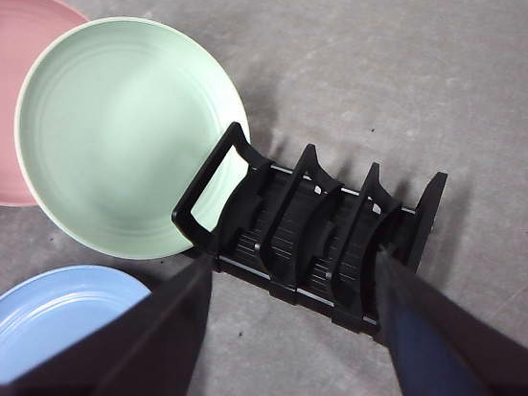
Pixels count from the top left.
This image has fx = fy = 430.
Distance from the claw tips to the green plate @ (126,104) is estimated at 0.298 metres.
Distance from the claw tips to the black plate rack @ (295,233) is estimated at 0.263 metres.
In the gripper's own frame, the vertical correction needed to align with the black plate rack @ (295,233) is 0.124 metres down.
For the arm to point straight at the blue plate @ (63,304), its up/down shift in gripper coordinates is 0.178 metres down.
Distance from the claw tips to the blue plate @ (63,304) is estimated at 0.336 metres.
